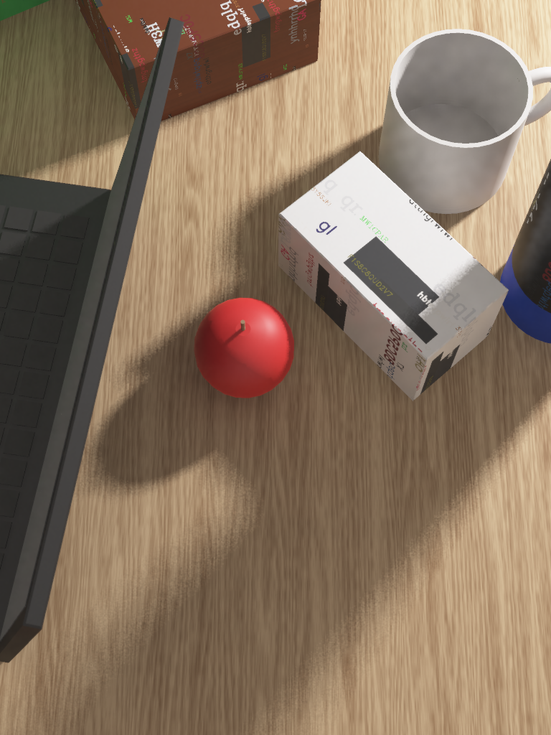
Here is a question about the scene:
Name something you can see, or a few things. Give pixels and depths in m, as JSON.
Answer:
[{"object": "box", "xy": [387, 274], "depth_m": 0.648}]

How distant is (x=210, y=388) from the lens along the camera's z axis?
0.695m

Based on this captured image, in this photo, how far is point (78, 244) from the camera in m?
0.718

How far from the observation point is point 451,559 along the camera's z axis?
0.654 meters

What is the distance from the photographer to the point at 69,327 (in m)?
0.697

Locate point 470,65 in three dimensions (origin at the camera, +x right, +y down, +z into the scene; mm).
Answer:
(130, -201, 728)

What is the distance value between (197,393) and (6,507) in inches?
5.37

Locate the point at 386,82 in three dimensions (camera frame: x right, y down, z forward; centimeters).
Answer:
(7.9, -20.4, 78.3)

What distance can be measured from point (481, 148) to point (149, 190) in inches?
8.93

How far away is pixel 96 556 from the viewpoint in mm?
654

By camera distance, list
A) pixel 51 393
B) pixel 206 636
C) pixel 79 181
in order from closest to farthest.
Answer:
pixel 206 636
pixel 51 393
pixel 79 181

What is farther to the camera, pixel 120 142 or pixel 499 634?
pixel 120 142

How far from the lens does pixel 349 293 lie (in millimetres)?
657

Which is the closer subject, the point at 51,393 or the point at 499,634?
the point at 499,634

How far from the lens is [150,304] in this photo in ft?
2.351

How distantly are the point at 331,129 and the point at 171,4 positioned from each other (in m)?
0.138

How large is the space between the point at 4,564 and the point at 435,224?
32.6 centimetres

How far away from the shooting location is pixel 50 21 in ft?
2.632
